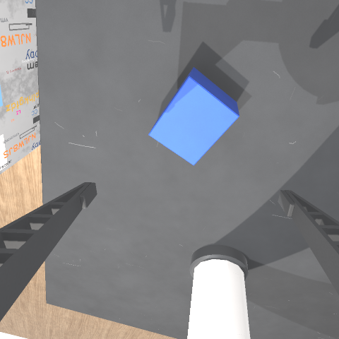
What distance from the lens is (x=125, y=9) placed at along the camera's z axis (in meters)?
0.190

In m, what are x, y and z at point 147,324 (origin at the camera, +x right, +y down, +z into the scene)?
(-0.048, 0.360, 0.533)

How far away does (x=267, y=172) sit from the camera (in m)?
0.250

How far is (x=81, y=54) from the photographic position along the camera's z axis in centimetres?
21.8

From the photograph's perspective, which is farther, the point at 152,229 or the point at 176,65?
the point at 152,229

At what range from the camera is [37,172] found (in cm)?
157.0

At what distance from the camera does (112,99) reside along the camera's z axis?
0.237 m

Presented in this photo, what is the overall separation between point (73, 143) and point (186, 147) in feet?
0.479

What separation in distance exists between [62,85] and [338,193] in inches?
12.76

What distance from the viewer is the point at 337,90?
190mm

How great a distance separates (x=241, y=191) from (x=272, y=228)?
7.8 centimetres

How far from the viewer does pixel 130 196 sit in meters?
0.309

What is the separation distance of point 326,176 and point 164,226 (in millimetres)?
218

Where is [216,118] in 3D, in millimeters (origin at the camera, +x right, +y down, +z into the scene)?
(40, -42, 188)

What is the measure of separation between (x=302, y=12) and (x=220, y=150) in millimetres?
136

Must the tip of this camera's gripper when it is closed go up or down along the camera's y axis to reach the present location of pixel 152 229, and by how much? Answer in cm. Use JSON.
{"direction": "down", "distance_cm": 7.6}

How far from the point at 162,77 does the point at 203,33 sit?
0.168 ft

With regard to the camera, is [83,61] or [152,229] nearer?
[83,61]

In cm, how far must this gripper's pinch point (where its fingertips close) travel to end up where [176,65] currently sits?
13.4

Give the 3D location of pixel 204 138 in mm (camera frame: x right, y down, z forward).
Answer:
(31, -27, 200)

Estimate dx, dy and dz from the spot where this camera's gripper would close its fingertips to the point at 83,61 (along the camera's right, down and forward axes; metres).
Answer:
(-0.091, -0.114, 0.095)

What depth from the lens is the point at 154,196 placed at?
0.992ft

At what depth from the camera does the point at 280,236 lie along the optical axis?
0.303m
